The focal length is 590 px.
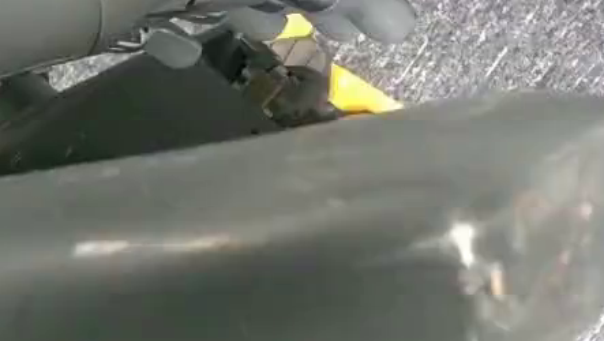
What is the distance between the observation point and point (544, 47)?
58.9 centimetres

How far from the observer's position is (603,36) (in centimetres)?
58.6

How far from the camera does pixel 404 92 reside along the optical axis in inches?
23.52

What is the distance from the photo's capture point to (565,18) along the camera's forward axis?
1.910ft

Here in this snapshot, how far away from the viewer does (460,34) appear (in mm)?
586

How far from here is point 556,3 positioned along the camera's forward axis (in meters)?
0.579
